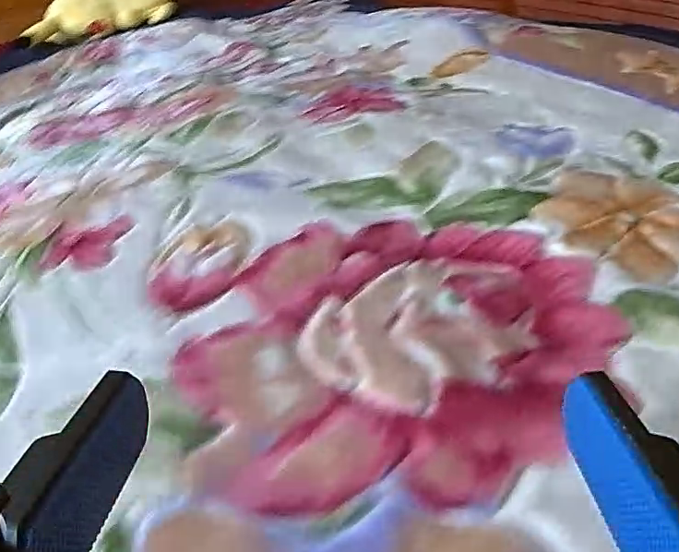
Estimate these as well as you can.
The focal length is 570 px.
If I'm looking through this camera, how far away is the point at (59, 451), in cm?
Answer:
8.2cm
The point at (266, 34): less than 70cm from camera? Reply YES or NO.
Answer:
NO
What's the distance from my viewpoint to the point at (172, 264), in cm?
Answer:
44.0cm
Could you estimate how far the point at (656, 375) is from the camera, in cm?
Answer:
28.3cm
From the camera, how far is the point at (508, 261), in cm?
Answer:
39.1cm
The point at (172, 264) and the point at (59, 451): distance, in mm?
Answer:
371mm
